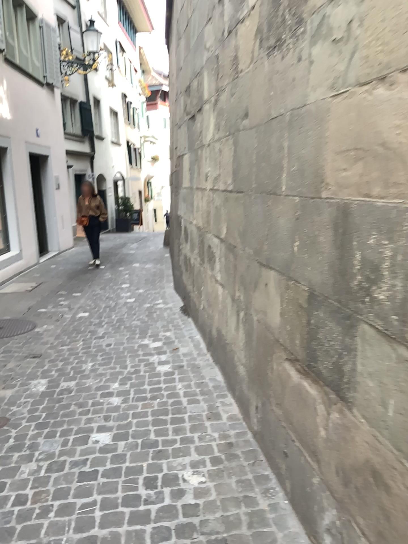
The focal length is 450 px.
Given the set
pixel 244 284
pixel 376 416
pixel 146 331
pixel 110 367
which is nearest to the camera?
pixel 376 416

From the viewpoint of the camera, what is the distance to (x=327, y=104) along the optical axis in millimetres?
1607

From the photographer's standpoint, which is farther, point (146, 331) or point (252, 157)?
point (146, 331)

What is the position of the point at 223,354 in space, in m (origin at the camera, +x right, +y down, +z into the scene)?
(0.15, 0.66, 3.39)

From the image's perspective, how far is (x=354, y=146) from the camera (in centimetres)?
143

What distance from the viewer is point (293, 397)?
6.63 feet

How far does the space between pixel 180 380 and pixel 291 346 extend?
1.51 metres

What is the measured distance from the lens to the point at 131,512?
205 cm

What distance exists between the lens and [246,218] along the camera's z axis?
266 centimetres

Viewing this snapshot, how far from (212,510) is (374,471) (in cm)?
91

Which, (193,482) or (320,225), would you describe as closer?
(320,225)

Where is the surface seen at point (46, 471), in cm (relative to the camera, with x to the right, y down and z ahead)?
(-81, 107, 237)

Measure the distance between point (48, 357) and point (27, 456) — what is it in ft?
4.97

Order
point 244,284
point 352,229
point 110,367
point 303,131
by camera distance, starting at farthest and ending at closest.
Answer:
point 110,367, point 244,284, point 303,131, point 352,229

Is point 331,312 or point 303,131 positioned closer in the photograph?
point 331,312

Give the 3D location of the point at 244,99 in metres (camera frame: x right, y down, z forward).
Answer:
(0.24, -0.97, 2.65)

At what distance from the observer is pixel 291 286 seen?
6.74 feet

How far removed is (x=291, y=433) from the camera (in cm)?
206

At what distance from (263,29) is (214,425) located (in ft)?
7.21

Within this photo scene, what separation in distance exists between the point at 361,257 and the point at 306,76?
0.87 m

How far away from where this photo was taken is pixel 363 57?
4.57 feet

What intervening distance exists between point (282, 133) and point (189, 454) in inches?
67.6

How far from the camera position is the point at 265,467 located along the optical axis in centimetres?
227
